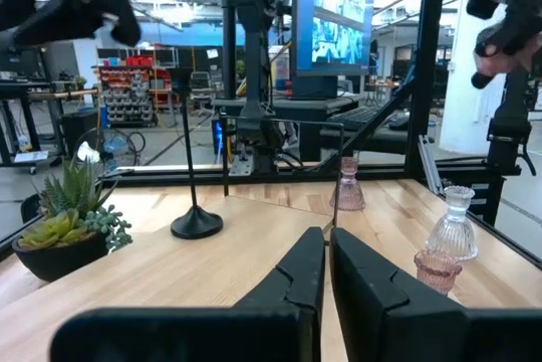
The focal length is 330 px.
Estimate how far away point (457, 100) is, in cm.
295.4
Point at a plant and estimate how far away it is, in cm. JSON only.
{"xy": [60, 231], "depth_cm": 39.2}
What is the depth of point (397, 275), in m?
0.07
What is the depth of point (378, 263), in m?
0.08
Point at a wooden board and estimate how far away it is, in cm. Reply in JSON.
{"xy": [168, 272], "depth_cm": 35.8}
